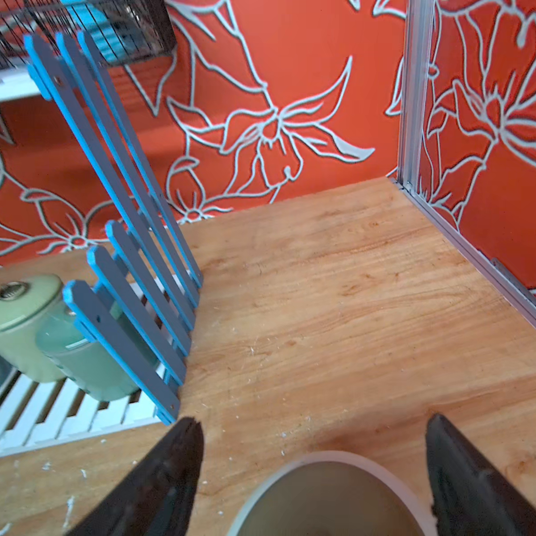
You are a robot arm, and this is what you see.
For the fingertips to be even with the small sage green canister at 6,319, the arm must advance 16.7 centimetres.
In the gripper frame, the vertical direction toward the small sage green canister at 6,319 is down.
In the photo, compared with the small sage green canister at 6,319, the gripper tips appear lower.
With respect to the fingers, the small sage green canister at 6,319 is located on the left.
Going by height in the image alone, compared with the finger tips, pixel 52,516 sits lower.
